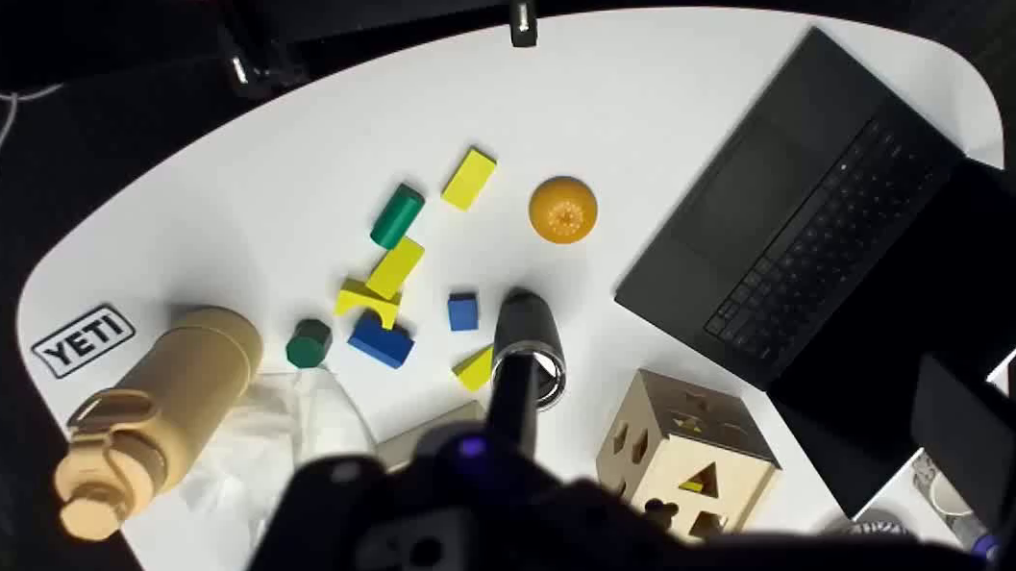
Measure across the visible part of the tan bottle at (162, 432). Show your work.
Actual size ≈ 9.7 cm
Endpoints: (119, 382), (191, 464)
Size in the image = √((191 - 119)² + (464 - 382)²) = 109 px
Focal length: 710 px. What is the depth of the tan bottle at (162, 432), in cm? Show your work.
Depth = focal length × actual size / size in the image = 710 × 9.7 / 109 = 63.2 cm
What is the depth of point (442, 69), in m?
0.685
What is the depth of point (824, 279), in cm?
83.0
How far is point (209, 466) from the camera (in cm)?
74.1
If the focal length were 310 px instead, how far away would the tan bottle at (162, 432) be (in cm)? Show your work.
Depth = focal length × actual size / size in the image = 310 × 9.7 / 109 = 27.6 cm
